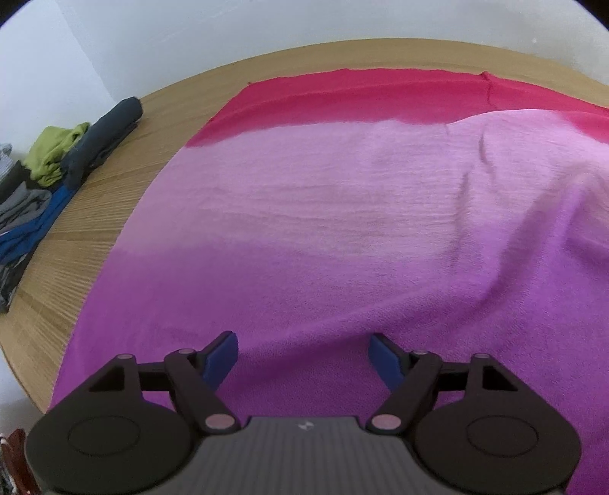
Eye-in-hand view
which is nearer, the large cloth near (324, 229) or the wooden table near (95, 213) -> The large cloth.
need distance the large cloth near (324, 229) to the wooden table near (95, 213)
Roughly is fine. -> 0.41 m.
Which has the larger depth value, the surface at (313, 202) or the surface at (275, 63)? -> The surface at (275, 63).
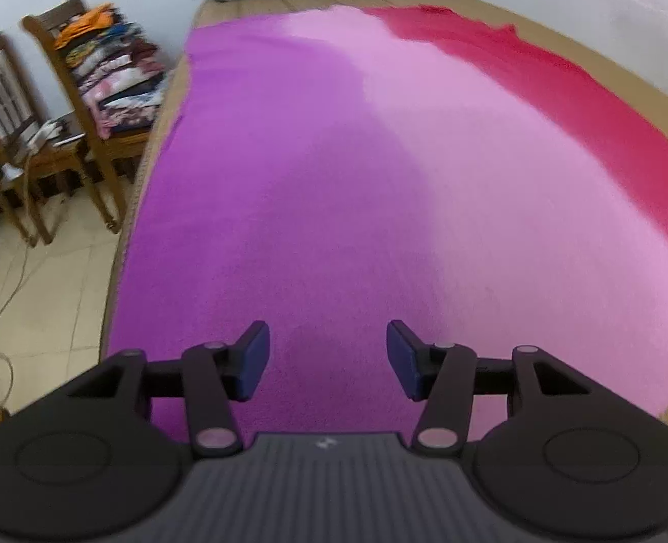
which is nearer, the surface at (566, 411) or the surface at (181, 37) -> The surface at (566, 411).
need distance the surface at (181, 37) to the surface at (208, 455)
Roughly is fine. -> 1.57 m.
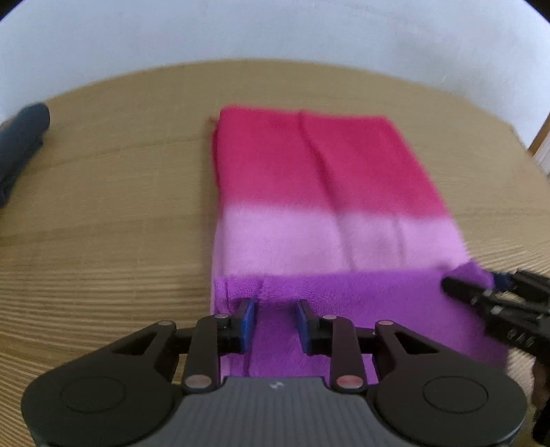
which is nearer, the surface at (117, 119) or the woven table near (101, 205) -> The woven table near (101, 205).
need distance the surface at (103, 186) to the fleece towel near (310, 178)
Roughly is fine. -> 0.22 m.
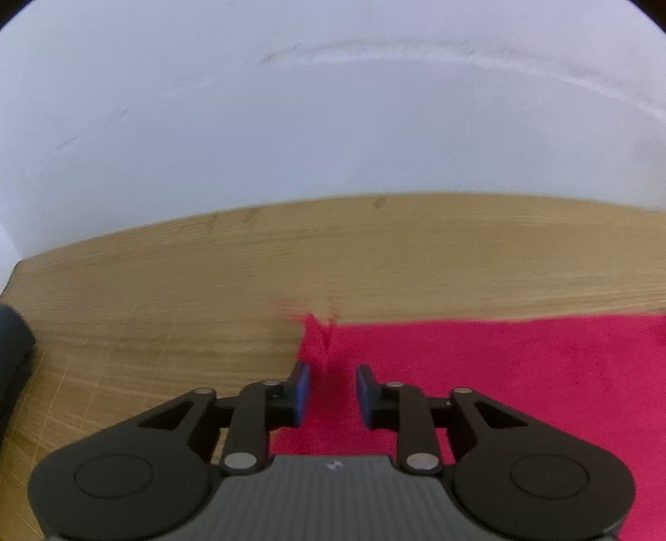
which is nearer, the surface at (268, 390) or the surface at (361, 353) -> The surface at (268, 390).
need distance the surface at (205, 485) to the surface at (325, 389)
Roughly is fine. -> 0.14 m.
